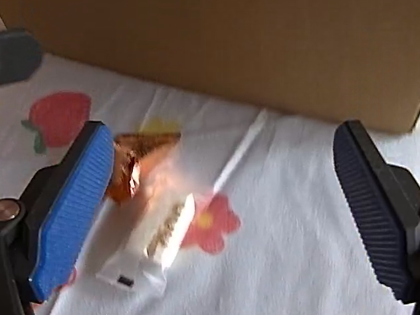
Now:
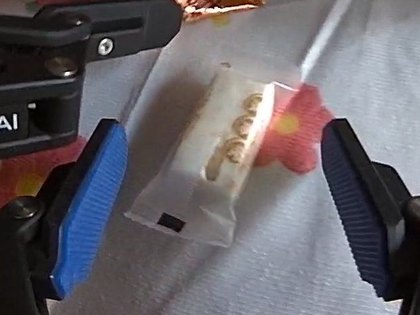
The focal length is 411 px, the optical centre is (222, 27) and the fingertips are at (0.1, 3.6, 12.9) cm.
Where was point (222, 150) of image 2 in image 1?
[157, 237]
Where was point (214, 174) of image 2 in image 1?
[152, 252]
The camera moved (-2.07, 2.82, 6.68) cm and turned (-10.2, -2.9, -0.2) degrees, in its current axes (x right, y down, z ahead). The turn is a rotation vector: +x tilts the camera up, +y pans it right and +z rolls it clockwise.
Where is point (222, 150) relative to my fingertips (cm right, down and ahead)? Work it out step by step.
In image 1: (157, 237)
Lens distortion: too large to triangulate
Depth: about 11.8 cm
Right of the camera = (x - centre x) * depth / focal length = (222 - 222) * 11.8 / 411 = 0.0 cm
Down from the camera = (y - centre y) * depth / focal length = (150 - 27) * 11.8 / 411 = 3.5 cm
Offset = (right, down, depth) - fingertips = (0.0, 3.5, 11.8) - (0.1, 3.6, 12.9) = (-0.1, -0.1, -1.1) cm
Would closing now pinch that exact spot? yes
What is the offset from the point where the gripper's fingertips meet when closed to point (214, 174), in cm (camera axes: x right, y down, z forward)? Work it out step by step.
In image 1: (152, 252)
Lens distortion: too large to triangulate
Depth: about 11.2 cm
Right of the camera: about -0.2 cm
Down from the camera: about 4.2 cm
Offset = (right, down, depth) - fingertips = (-0.2, 4.2, 11.2) - (0.1, 3.6, 12.9) = (-0.3, 0.6, -1.7) cm
Would closing now pinch that exact spot? yes
